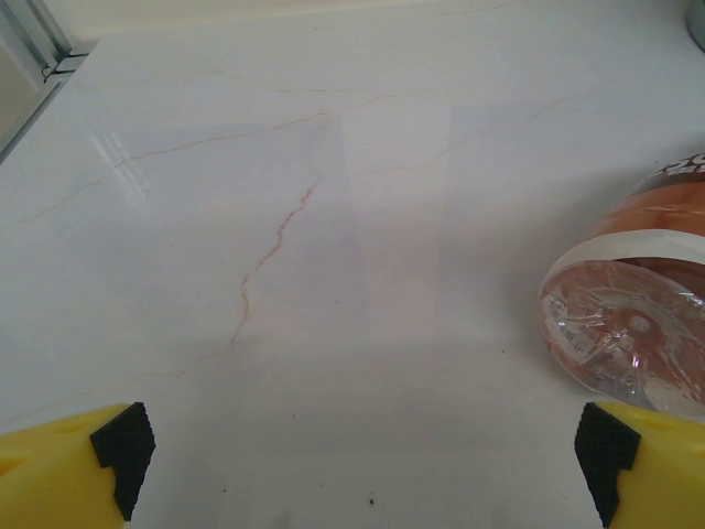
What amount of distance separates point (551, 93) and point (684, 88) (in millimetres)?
73

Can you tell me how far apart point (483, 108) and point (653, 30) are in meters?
0.148

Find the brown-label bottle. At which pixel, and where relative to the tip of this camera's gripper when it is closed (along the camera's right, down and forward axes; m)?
[633, 320], offset (0.080, -0.019, 0.031)

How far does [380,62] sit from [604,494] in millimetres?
291

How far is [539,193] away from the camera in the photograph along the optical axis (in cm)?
21.1

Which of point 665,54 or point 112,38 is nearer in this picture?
point 665,54

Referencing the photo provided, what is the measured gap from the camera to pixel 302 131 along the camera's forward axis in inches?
10.34

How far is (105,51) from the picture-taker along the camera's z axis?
36.5 centimetres

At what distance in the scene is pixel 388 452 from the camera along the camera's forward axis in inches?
5.71

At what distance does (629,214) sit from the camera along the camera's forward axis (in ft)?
0.421

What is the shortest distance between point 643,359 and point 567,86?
0.197 meters

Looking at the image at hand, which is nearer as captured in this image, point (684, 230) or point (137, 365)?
point (684, 230)

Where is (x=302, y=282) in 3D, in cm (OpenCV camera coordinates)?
(-2.3, 0.8, 19.3)

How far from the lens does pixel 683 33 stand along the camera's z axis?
28.6cm

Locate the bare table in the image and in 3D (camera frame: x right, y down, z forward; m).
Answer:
(331, 220), at (-0.011, -0.021, 0.214)

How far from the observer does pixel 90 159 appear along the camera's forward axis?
269 millimetres

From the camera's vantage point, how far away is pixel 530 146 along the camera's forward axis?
0.766 feet

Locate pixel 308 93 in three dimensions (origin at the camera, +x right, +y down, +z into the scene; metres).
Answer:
(-0.030, -0.114, 0.289)

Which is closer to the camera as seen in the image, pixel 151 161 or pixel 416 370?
pixel 416 370
